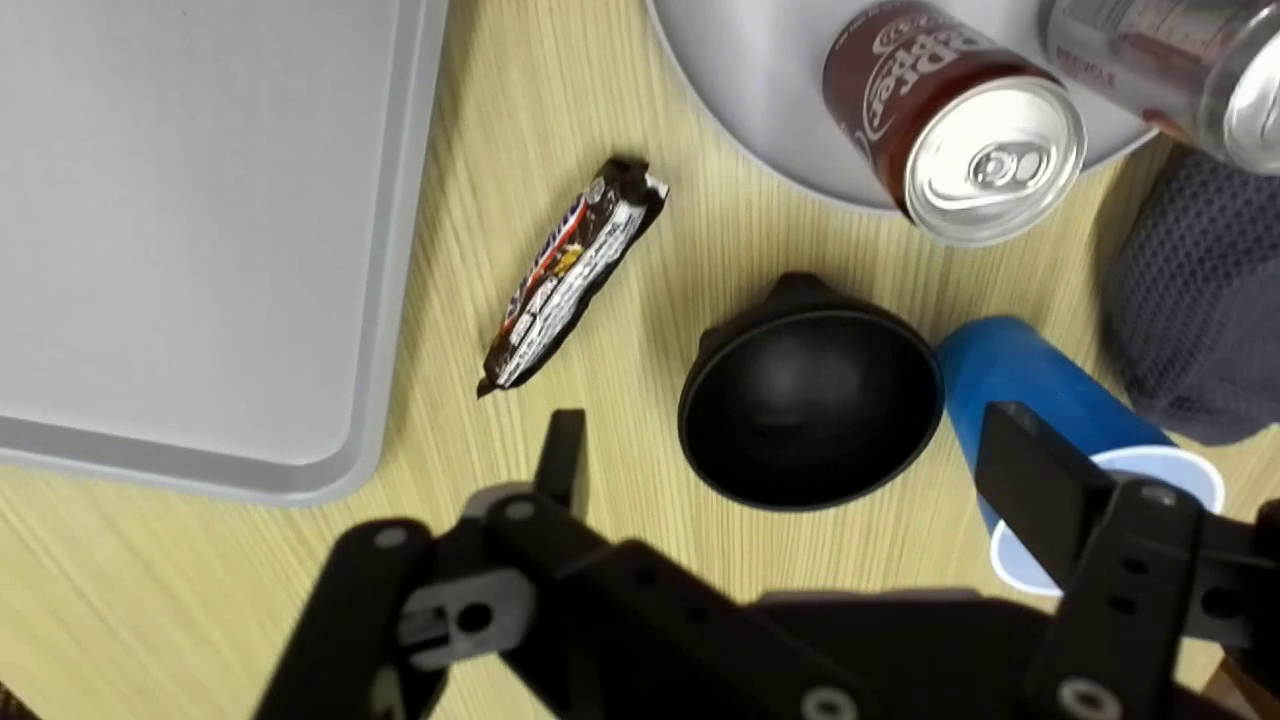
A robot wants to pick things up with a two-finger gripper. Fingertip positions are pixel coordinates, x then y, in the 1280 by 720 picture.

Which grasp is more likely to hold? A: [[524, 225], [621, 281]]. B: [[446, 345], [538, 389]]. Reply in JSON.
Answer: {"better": "A", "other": "slips"}

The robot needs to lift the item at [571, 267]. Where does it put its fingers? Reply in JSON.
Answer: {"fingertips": [[510, 248], [607, 302]]}

